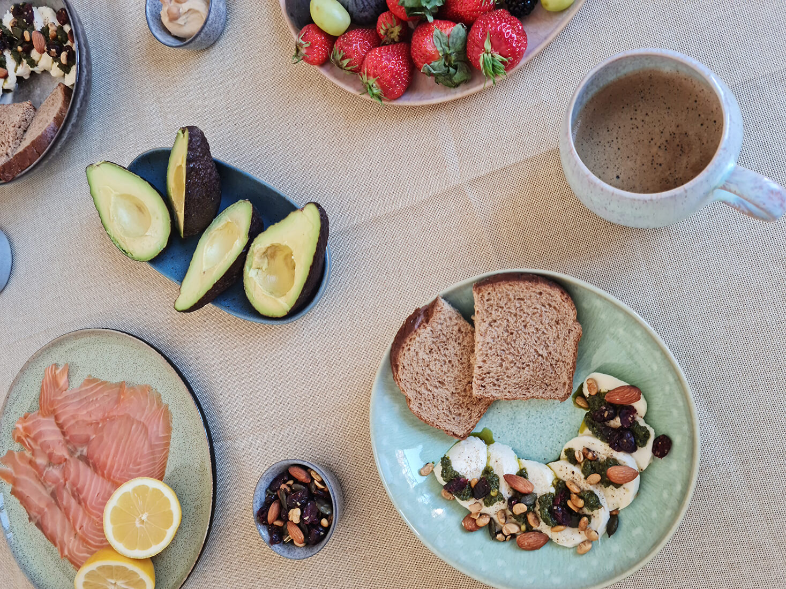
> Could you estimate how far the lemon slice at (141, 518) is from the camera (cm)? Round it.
68 cm
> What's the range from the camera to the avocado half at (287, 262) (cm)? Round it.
66 cm
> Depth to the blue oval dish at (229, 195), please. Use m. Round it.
0.70 m
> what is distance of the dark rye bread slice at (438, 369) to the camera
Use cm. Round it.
64 cm
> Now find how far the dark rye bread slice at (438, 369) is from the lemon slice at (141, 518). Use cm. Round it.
27 cm
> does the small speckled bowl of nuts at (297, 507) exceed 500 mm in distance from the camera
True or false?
True
